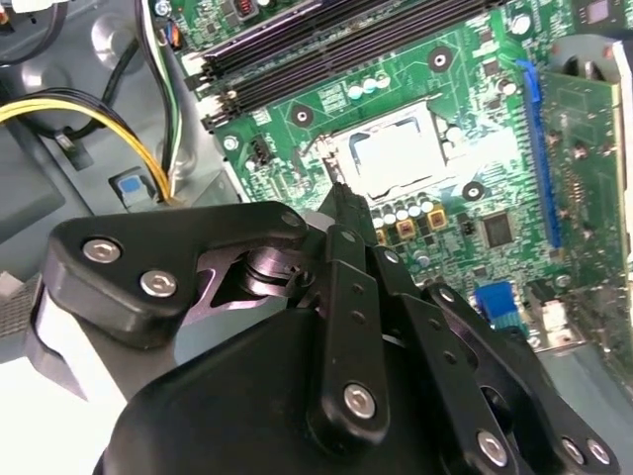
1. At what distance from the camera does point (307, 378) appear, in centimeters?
7.1cm
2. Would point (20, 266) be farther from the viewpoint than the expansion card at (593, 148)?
yes
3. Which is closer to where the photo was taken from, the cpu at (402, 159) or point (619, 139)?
point (619, 139)
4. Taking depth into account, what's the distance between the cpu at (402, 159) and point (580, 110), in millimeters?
84mm
